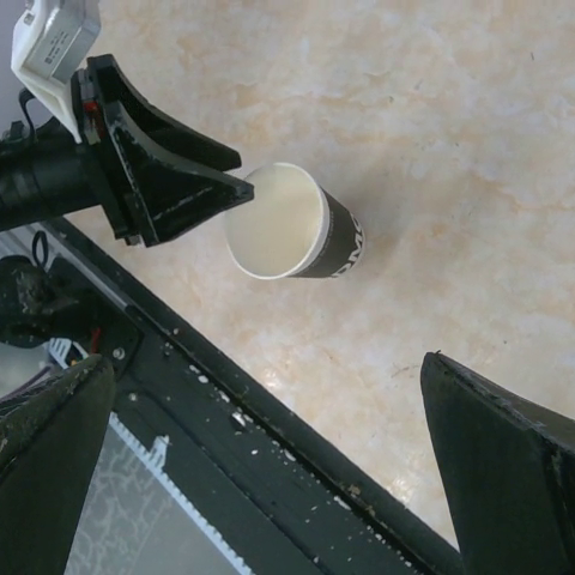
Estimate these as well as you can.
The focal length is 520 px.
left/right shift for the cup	1.7 cm right.
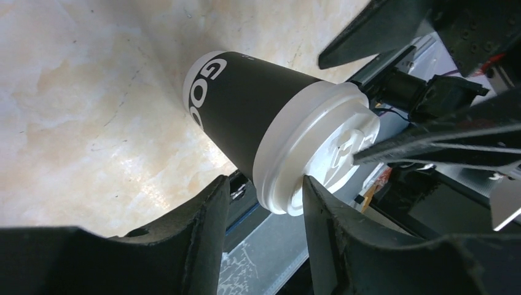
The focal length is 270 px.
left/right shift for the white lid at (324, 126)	2.9 cm right.
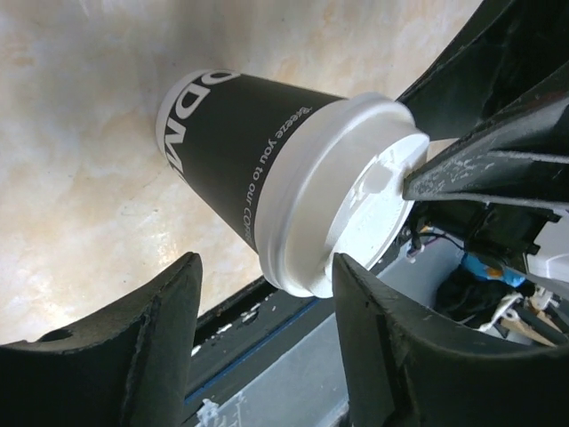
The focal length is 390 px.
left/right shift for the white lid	2.2 cm right.
